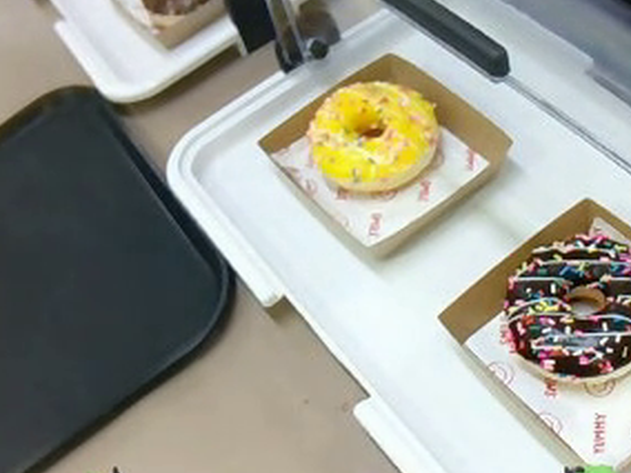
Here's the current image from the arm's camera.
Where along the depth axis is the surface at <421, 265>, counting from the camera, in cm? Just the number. 52.5
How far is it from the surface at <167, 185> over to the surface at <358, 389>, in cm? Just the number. 24.1
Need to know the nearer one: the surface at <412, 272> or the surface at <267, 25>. surface at <412, 272>
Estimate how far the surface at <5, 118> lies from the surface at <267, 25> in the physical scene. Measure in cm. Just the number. 28.3
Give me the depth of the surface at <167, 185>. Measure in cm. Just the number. 63.1
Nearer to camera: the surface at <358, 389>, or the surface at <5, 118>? surface at <358, 389>
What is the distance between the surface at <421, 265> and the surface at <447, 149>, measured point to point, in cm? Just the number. 9.5
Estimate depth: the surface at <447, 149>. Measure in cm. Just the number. 56.9
